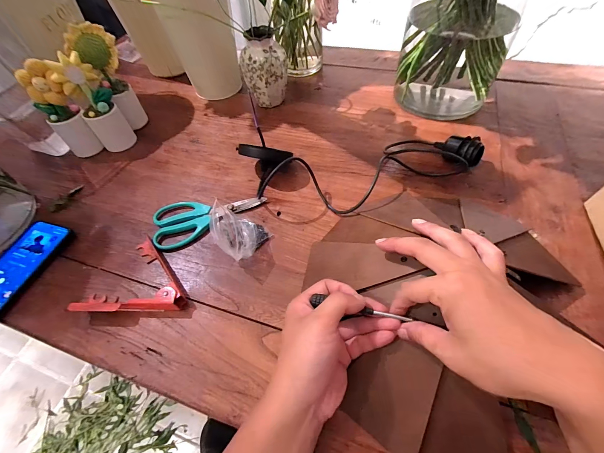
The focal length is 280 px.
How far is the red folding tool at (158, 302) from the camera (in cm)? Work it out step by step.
Opposite edges: (68, 305), (187, 305)
Actual size across the view ≈ 16.7 cm
Size in pixels = 187 − 68 = 119 px
Depth = focal length × actual size ÷ size in pixels = 280 × 16.7 ÷ 119 = 39.3 cm
